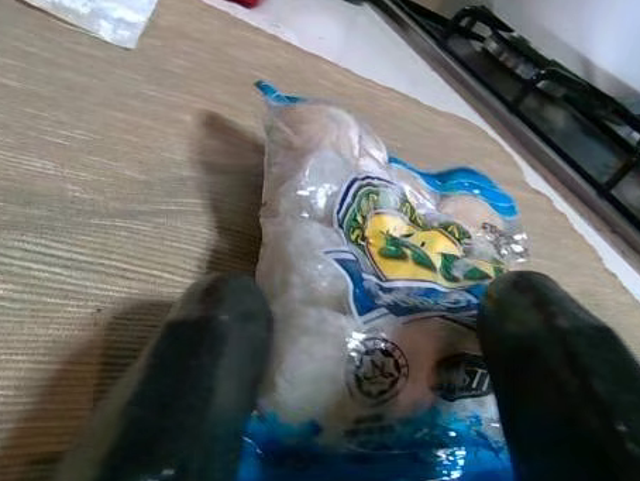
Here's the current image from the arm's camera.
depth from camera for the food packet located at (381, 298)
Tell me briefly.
Estimated at 114 millimetres.

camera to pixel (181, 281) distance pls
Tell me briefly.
About 121 millimetres.

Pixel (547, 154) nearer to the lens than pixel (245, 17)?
Nope

